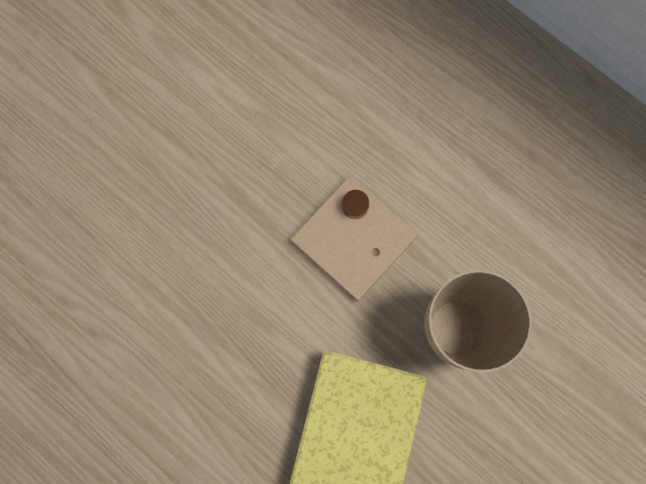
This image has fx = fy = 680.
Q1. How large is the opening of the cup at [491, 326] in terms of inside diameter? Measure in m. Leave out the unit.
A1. 0.06

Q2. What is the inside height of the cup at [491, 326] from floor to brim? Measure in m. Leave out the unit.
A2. 0.09

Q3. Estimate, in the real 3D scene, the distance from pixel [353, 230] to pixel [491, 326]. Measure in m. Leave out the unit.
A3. 0.12

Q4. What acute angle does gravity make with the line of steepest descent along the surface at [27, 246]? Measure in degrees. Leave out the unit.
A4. 90

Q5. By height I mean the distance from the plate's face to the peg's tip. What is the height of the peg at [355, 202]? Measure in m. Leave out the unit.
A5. 0.01

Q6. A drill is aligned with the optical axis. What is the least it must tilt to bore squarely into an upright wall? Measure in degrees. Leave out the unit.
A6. 80

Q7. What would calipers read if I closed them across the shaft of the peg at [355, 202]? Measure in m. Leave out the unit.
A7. 0.02

